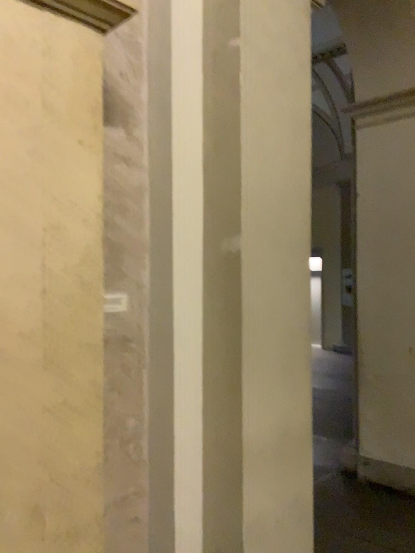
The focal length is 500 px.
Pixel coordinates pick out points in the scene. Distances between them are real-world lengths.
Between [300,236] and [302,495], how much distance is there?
48.9 inches

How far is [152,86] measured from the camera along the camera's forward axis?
211 centimetres

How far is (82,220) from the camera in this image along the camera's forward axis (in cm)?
163

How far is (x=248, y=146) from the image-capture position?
81.8 inches

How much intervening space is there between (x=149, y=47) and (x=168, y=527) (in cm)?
202

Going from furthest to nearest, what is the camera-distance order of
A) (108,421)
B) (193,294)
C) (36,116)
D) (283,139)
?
(283,139)
(193,294)
(108,421)
(36,116)

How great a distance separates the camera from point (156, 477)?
208cm

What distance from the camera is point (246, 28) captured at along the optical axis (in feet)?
6.83

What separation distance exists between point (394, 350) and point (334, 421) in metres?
0.96

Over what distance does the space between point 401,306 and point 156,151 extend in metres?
2.74

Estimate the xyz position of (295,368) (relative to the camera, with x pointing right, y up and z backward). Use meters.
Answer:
(0.41, -0.43, -2.33)

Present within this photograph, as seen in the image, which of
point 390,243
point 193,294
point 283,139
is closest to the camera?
point 193,294

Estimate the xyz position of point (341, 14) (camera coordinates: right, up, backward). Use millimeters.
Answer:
(1107, 2161, -4122)

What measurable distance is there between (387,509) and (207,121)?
10.4 feet

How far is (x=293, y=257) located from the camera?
2.33 m

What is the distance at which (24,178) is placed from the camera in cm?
149

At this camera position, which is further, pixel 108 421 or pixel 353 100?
pixel 353 100

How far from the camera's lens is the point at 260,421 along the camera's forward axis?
6.93ft

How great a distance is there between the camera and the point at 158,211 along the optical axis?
208 centimetres

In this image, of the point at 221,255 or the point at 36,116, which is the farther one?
the point at 221,255

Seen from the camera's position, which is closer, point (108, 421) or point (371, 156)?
point (108, 421)

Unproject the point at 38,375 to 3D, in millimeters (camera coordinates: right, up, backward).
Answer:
(-516, -302, -1512)

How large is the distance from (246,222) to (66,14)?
98 cm
